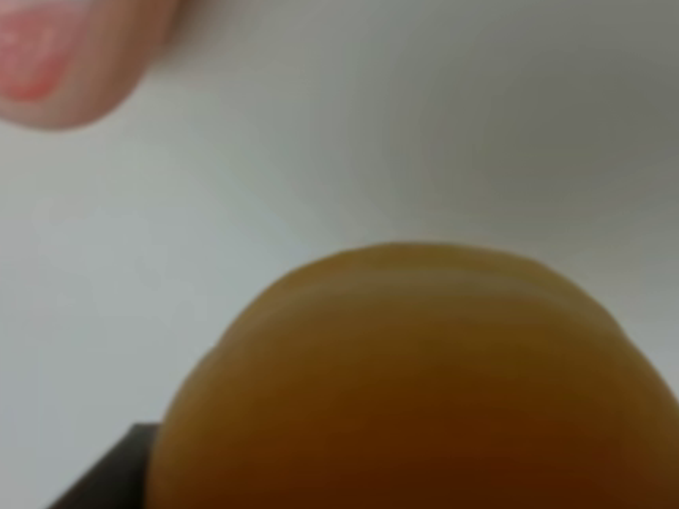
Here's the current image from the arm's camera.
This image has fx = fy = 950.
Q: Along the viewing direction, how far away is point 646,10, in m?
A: I'd say 0.15 meters.
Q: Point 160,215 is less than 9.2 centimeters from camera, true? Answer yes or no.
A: no
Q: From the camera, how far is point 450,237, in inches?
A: I'd say 7 inches.
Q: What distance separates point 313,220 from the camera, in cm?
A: 17 centimeters from the camera.
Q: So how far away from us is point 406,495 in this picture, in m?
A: Maybe 0.09 meters.
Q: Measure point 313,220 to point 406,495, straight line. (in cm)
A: Roughly 9 centimeters in a straight line.
